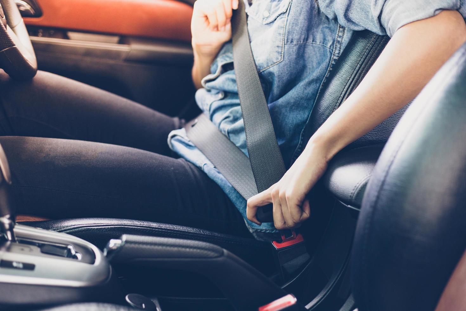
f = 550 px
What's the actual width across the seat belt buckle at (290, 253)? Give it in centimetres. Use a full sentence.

Width-wise, the seat belt buckle at (290, 253) comes in at 5.3 cm.

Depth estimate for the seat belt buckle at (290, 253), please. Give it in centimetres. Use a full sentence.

Looking through the camera, the seat belt buckle at (290, 253) is about 83.4 cm away.

